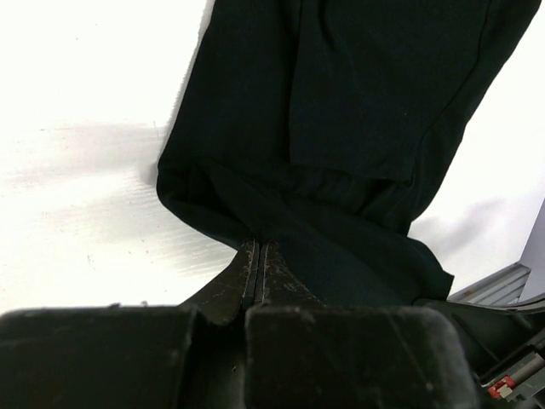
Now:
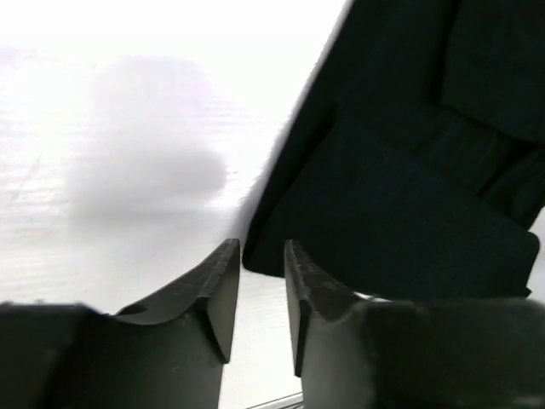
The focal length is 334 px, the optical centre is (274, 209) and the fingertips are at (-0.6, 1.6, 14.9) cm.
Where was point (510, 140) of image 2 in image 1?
[368, 178]
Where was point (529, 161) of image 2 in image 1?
[388, 192]
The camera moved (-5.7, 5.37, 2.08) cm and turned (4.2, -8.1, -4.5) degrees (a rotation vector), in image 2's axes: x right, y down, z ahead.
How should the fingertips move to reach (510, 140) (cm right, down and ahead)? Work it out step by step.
In image 1: (368, 178)
Lens distortion: small
Without the rotation = (368, 178) rotated by (-4.2, 8.1, 4.5) degrees = (422, 211)
Disparity in x = 422 − 510 = -88 px
Pixels from centre = 422 − 274 = 148 px
Depth = (focal length × move right − pixels from centre × move ahead) / disparity = (334 × (-5.7) − 148 × 2.08) / (-88) = (-1903.8 − 307.84) / (-88) = -2211.64 / (-88) = 25.1 cm
Right of the camera ≈ 17.9 cm
Down from the camera ≈ -5.3 cm
From the fingertips = (right, down, depth) − fingertips = (17.9, -5.3, 25.1) − (-0.6, 1.6, 14.9) = (18.5, -6.9, 10.2) cm
Would the fingertips close on that exact spot? no
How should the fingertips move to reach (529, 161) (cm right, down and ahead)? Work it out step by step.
In image 1: (388, 192)
Lens distortion: small
Without the rotation = (388, 192) rotated by (-4.2, 8.1, 4.5) degrees = (444, 228)
Disparity in x = 444 − 529 = -85 px
Pixels from centre = 444 − 274 = 170 px
Depth = (focal length × move right − pixels from centre × move ahead) / disparity = (334 × (-5.7) − 170 × 2.08) / (-85) = (-1903.8 − 353.6) / (-85) = -2257.4 / (-85) = 26.6 cm
Right of the camera ≈ 20.6 cm
Down from the camera ≈ -3.8 cm
From the fingertips = (right, down, depth) − fingertips = (20.6, -3.8, 26.6) − (-0.6, 1.6, 14.9) = (21.2, -5.4, 11.7) cm
Would the fingertips close on that exact spot? no
